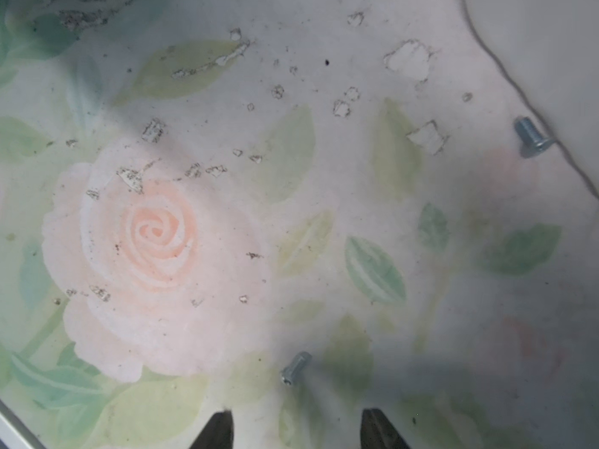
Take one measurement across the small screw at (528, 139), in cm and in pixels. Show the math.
Real span ~ 1.6 cm
Edges: (514, 127), (542, 151)
Span in the image = sqrt((542 - 514)**2 + (151 - 127)**2) = 37 px
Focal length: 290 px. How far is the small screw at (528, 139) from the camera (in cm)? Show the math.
Distance = focal length * real span / span in the image = 290 * 1.6 / 37 = 12.5 cm
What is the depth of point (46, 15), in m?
0.150
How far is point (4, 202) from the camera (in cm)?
14.9
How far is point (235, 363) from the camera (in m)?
0.139
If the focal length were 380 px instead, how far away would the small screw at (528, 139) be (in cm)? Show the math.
Distance = focal length * real span / span in the image = 380 * 1.6 / 37 = 16.4 cm
